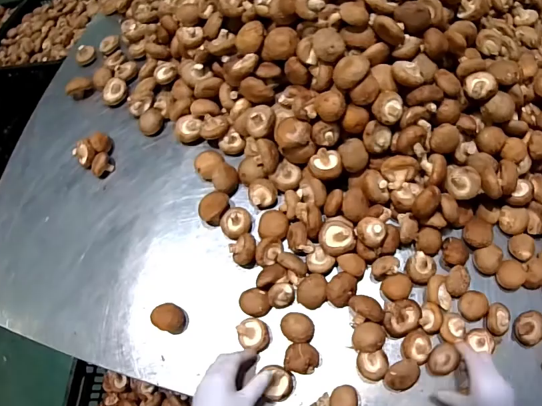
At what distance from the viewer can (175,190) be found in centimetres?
65.6

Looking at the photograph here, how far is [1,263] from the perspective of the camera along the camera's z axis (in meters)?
0.654

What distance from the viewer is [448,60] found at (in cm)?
57.2

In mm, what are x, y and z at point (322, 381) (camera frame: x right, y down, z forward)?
(64, 235, 501)

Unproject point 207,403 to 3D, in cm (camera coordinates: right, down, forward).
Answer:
(-8.1, 22.3, 42.7)

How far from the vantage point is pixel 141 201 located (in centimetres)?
65.8

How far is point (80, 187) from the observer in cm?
68.3

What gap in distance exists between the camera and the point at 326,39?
20.41 inches

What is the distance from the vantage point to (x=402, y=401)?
0.476m

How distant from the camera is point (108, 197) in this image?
0.672 metres

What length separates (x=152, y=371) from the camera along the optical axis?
543 millimetres
